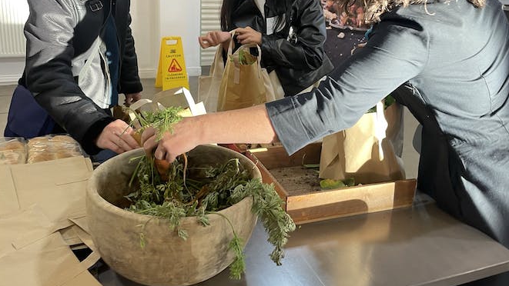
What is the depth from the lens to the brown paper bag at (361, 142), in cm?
129.5
